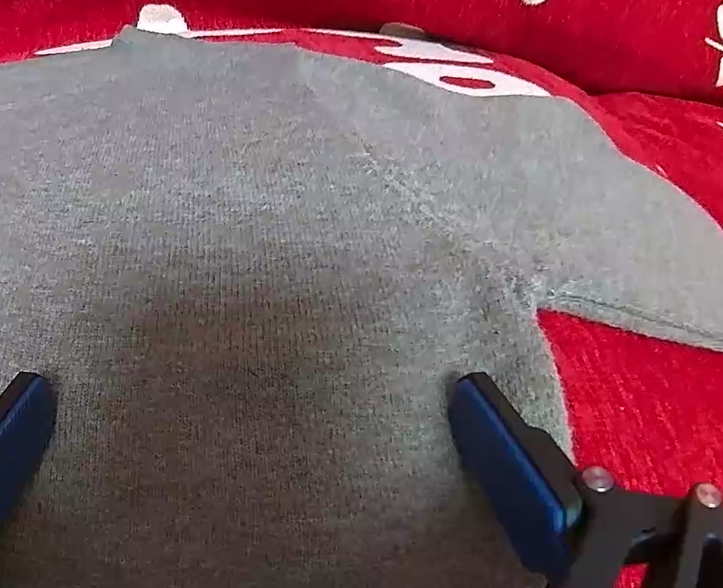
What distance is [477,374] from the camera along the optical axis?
11.2cm

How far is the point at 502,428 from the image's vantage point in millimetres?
93

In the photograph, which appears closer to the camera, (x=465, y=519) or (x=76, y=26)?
(x=465, y=519)

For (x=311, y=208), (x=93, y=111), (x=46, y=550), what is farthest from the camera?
(x=93, y=111)

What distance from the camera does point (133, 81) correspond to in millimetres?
197

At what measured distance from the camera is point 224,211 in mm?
146

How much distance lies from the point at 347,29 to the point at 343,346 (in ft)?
0.98

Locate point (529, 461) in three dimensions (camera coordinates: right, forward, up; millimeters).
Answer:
(33, 83, -32)

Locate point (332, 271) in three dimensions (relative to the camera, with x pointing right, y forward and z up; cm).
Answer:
(-0.8, 13.7, 0.6)

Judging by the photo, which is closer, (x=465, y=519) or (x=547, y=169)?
(x=465, y=519)

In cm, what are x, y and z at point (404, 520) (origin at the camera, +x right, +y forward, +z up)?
(1.2, 9.7, -5.1)

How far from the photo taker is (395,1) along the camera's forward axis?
0.29 metres

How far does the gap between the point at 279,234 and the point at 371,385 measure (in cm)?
5.7

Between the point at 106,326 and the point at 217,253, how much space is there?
0.04 m

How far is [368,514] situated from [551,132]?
19.3 centimetres

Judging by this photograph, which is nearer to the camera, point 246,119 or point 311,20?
point 246,119

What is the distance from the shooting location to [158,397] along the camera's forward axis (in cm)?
10.3

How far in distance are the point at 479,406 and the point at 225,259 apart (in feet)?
0.27

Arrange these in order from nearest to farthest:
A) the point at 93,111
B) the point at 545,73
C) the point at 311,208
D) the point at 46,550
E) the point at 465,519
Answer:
the point at 46,550
the point at 465,519
the point at 311,208
the point at 93,111
the point at 545,73

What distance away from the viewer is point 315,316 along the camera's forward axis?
126 mm

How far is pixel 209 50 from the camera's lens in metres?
0.23

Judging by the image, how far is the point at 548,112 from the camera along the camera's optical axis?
220 millimetres

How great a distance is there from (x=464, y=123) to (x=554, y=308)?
0.10 metres
